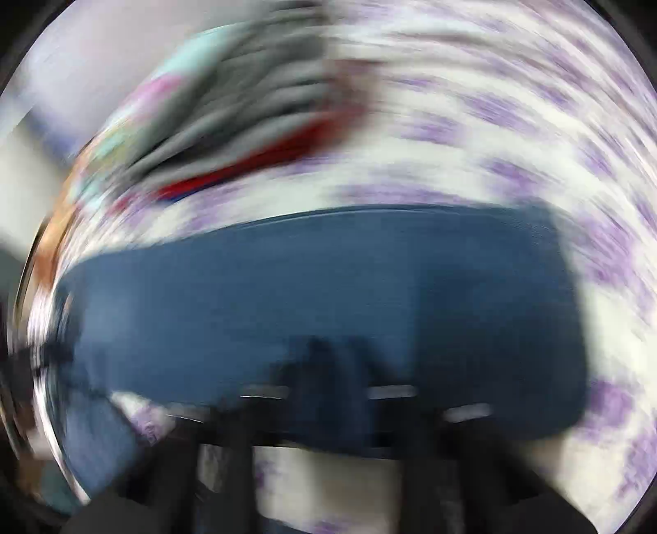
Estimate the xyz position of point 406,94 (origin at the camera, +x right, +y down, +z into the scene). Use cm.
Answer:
(7.3, -17.7, 18.6)

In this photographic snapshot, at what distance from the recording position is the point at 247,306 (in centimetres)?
12.9

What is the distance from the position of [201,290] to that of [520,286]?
0.176 metres

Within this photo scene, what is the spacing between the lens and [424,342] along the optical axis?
102mm

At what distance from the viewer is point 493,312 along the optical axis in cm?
9.8

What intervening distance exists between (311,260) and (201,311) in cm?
7.3

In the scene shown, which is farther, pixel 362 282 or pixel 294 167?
pixel 294 167

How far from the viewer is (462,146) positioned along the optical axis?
14.8 centimetres

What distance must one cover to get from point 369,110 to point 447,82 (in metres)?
0.105

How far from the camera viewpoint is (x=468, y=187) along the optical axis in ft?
0.440

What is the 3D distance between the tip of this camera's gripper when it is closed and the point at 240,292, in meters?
0.058

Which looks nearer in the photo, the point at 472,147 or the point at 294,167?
the point at 472,147

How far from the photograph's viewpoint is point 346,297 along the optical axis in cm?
11.7

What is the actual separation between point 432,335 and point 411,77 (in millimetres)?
261

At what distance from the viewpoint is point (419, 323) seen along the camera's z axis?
0.344 ft

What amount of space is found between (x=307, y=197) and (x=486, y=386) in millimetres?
156

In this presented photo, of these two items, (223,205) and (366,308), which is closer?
(366,308)

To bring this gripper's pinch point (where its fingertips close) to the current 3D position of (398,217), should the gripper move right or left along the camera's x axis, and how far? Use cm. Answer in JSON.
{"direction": "right", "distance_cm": 3.3}

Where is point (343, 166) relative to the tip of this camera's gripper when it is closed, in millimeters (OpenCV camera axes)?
(8, -117, 40)

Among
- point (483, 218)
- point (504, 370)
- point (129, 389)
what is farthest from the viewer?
point (129, 389)

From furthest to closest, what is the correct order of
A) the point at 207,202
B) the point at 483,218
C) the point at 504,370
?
the point at 207,202, the point at 483,218, the point at 504,370

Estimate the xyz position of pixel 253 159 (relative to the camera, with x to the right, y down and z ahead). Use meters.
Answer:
(-0.059, -0.092, 0.174)

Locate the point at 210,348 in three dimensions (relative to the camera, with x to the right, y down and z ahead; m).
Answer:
(-0.067, 0.039, 0.126)

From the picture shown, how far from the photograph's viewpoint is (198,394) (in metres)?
0.120

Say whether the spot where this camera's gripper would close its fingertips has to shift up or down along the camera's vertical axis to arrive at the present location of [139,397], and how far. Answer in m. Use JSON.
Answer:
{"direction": "down", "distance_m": 0.053}

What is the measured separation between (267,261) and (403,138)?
13.5cm

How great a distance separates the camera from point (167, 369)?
0.422 feet
